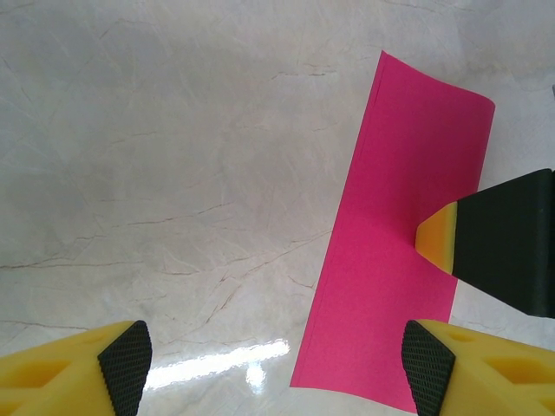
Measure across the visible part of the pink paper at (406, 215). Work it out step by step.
True size ≈ 20.2 cm
Opposite edges: (357, 394), (443, 83)
Size in pixels = √((443 − 357)² + (394 − 83)²) = 323 px
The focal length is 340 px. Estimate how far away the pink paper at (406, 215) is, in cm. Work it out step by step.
Depth = focal length × true size / size in pixels = 340 × 20.2 / 323 = 21.3 cm
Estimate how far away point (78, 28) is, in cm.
11.8
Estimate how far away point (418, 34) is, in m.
0.208
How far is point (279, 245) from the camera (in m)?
0.164
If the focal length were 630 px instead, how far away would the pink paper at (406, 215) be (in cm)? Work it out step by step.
Depth = focal length × true size / size in pixels = 630 × 20.2 / 323 = 39.4 cm
